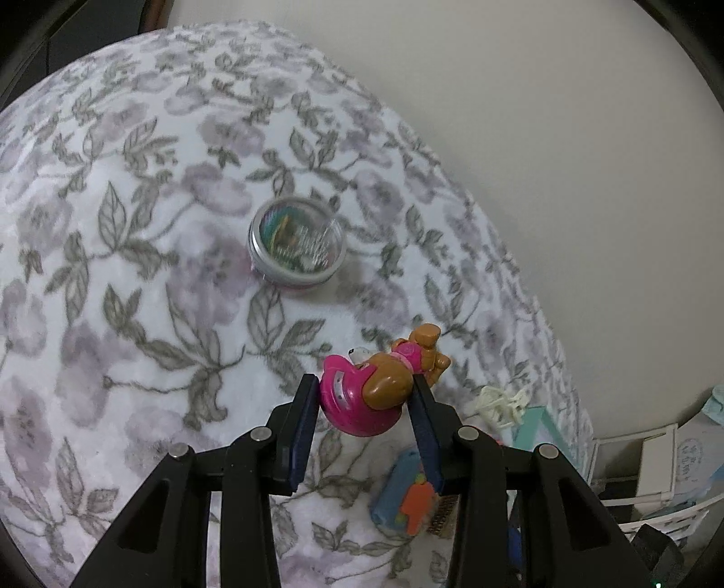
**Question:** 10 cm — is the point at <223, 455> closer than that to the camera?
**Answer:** yes

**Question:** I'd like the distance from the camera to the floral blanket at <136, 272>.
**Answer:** 14.0 cm

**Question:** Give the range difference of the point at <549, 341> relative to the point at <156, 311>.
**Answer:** 27.3 cm

